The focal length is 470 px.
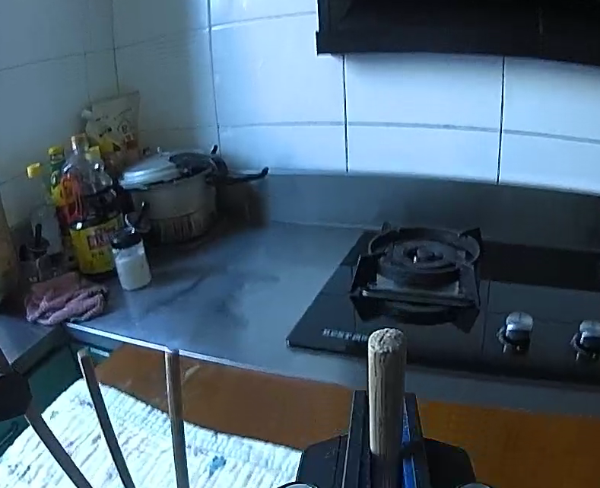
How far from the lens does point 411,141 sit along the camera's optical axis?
95.2 cm

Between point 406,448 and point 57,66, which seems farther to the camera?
point 57,66

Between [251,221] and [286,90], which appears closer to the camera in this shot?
[286,90]

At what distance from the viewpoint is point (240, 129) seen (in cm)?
110.3

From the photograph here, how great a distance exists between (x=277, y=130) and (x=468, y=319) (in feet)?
2.06

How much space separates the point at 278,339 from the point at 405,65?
0.60 meters

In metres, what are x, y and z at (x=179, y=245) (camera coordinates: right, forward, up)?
(-0.273, 1.041, 0.000)

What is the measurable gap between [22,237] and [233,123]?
1.814ft

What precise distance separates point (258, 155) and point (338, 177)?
21.2cm

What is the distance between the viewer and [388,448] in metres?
0.09

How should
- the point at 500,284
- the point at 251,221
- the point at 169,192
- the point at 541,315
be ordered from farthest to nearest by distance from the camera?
the point at 251,221
the point at 169,192
the point at 500,284
the point at 541,315

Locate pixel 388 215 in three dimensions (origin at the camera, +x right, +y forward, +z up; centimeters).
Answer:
(19.0, 100.4, 6.4)

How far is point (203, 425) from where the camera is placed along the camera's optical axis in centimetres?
49.9

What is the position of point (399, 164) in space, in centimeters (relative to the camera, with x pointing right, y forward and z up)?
(21.0, 98.2, 17.2)

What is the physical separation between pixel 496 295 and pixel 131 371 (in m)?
0.58

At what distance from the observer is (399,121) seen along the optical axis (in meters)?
0.94

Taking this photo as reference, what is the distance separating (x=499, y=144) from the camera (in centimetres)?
87.4

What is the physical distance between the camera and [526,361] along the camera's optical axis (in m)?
0.56

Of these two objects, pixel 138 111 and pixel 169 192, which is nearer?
pixel 169 192

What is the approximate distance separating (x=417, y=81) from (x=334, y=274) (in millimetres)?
429

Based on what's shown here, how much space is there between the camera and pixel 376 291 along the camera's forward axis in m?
0.74

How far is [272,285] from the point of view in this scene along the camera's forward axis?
0.83 m

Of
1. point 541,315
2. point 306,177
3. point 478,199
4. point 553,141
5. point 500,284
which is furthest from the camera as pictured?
point 306,177
